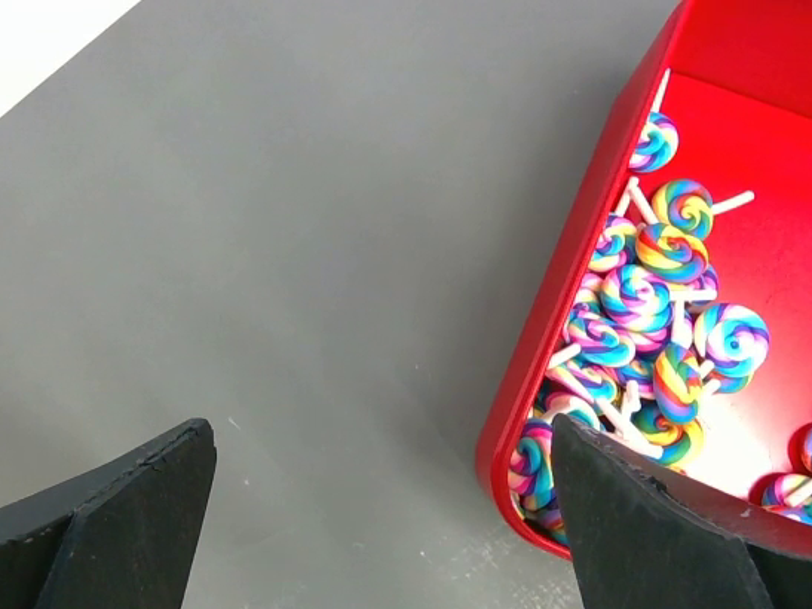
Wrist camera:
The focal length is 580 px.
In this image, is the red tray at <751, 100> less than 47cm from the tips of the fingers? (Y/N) Y
